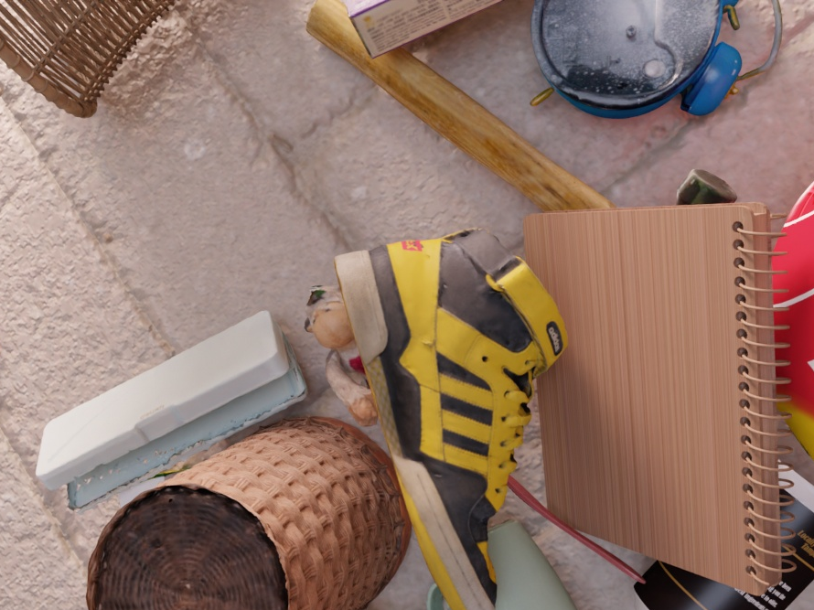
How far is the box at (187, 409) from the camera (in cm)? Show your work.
Endpoints: (37, 477), (290, 351)
Actual span ≈ 20.8 cm
Apparent span = √((290 − 37)² + (477 − 351)²) = 283 px
Focal length ≈ 840 px
Distance = focal length × actual span ÷ apparent span = 840 × 20.8 ÷ 283 = 61.7 cm
